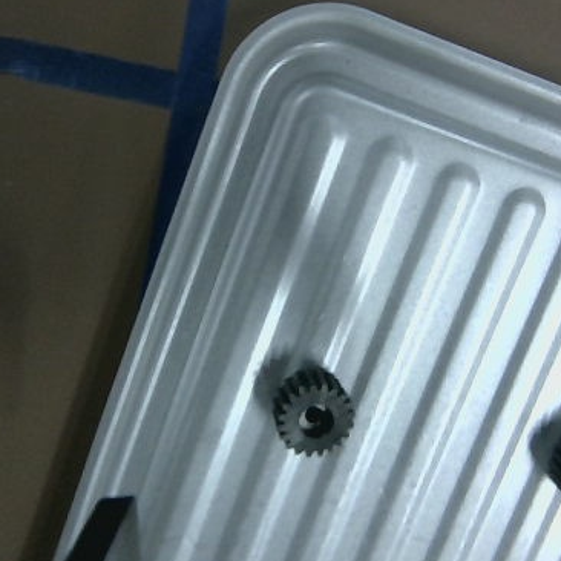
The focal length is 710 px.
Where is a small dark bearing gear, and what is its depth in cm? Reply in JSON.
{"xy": [313, 405], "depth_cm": 19.8}
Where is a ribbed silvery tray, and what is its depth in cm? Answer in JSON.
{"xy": [414, 218], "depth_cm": 19.6}
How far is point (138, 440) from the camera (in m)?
0.202
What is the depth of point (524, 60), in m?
0.192
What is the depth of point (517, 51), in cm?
19.2
